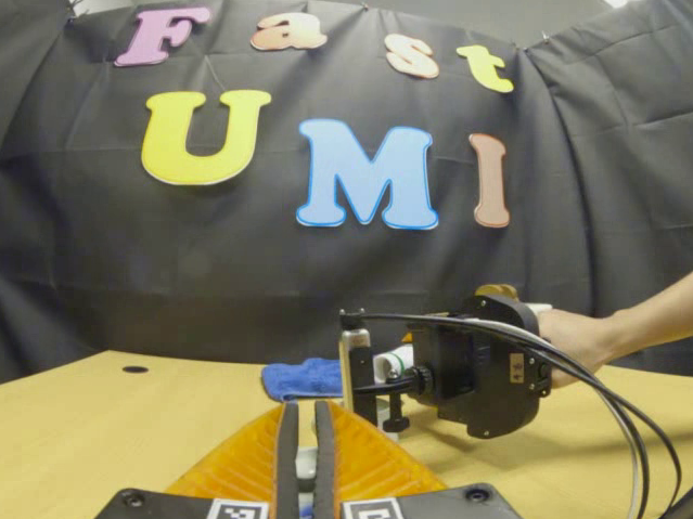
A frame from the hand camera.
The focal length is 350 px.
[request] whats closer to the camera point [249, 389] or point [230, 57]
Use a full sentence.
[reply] Between point [249, 389] and point [230, 57], the one closer to the camera is point [249, 389].
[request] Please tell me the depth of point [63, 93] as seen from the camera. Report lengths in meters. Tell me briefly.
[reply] Judging by eye, point [63, 93] is 0.663 meters from the camera.
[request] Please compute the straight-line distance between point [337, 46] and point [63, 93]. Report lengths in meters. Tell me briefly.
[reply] The distance of point [337, 46] from point [63, 93] is about 0.884 meters.
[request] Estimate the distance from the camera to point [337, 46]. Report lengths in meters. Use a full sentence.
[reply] In this image, the depth of point [337, 46] is roughly 0.926 meters.
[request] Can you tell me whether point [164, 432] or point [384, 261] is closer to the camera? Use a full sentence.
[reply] In the depth comparison of point [164, 432] and point [384, 261], the closer one is point [164, 432].
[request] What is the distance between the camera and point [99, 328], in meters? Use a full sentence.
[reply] Seen from the camera, point [99, 328] lies at a depth of 0.715 meters.
